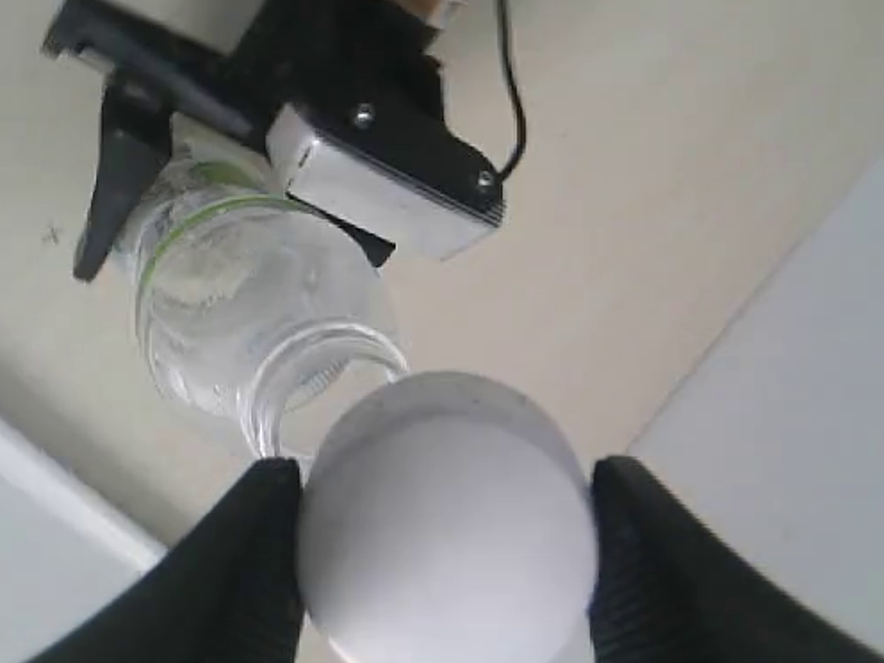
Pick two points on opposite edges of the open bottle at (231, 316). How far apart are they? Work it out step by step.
Actual span ≈ 6.5 cm
Edge pixels: (166, 394), (320, 212)
Span in pixels = √((320 − 166)² + (394 − 212)²) = 238 px
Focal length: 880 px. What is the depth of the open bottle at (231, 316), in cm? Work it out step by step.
Depth = focal length × actual span ÷ span in pixels = 880 × 6.5 ÷ 238 = 24.0 cm
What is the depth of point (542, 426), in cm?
10.9
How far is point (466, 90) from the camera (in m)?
0.451
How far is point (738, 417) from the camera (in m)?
0.569
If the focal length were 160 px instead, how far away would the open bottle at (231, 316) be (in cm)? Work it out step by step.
Depth = focal length × actual span ÷ span in pixels = 160 × 6.5 ÷ 238 = 4.4 cm
